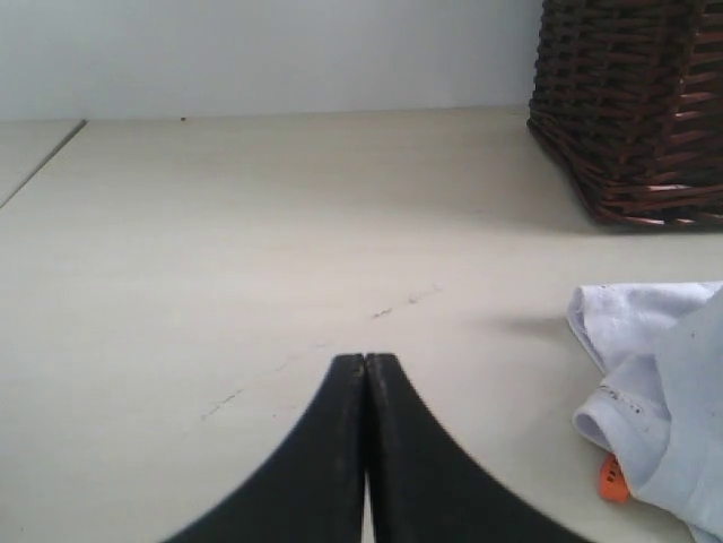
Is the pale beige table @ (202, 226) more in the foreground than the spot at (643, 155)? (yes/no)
No.
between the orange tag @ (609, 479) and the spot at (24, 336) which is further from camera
spot at (24, 336)
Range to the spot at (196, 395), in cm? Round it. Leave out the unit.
32
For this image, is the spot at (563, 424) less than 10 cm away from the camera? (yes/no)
No.
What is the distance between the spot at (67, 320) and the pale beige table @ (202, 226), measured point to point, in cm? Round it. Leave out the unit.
13
